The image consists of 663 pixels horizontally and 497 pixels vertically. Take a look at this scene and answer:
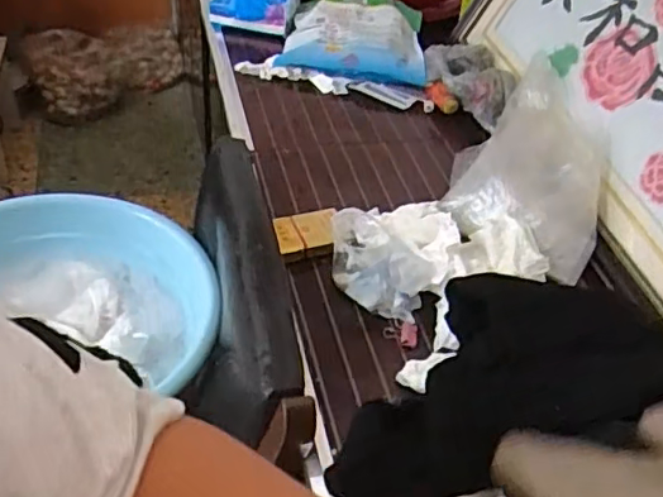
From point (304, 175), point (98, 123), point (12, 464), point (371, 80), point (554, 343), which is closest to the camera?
point (12, 464)

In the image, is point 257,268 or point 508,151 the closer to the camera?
point 257,268

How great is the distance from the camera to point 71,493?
0.800 feet

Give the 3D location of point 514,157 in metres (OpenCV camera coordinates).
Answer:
(0.221, -0.111, 0.852)

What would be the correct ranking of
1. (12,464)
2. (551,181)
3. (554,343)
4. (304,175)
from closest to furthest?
(12,464)
(554,343)
(551,181)
(304,175)

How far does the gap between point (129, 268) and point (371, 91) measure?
459mm

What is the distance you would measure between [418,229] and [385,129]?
10.30 inches

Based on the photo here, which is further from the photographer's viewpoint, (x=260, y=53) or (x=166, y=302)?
(x=260, y=53)

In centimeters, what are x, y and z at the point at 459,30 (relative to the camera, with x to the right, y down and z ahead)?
(21.3, -36.1, 116.1)

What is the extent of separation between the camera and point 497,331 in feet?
1.547

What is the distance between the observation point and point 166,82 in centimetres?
268.6

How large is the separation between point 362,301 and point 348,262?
4.5cm

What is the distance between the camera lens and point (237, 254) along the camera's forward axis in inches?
26.42

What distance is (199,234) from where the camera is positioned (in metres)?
0.852

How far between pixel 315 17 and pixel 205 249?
0.494 meters

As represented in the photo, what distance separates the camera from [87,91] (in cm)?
250.1

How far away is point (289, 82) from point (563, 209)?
46.7 centimetres

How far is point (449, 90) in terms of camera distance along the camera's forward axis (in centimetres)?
103.5

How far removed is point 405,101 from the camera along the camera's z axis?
1.076 metres

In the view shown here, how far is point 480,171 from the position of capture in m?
0.851

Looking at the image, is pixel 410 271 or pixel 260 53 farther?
pixel 260 53

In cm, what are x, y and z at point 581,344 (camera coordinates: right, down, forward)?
(16.3, 6.3, 46.2)
